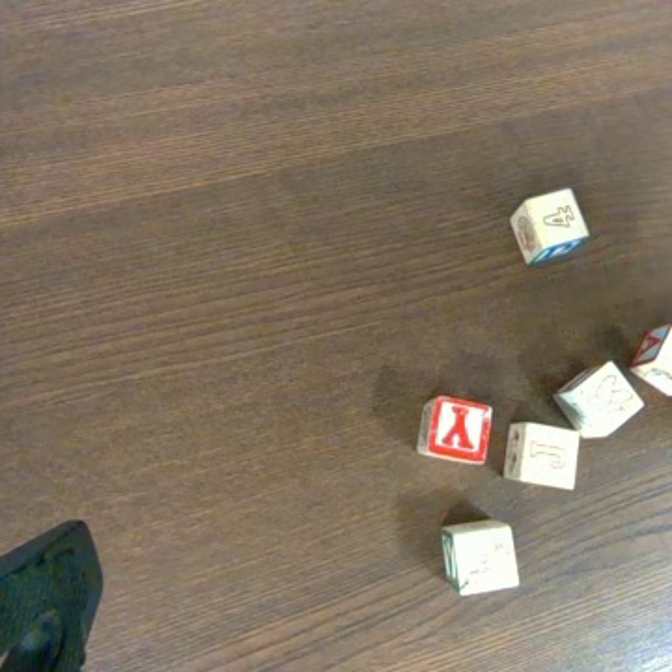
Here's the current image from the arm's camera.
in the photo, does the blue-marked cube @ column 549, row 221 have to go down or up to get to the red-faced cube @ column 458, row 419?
down

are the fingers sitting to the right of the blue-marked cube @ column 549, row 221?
no

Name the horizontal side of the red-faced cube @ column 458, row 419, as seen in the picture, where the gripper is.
left

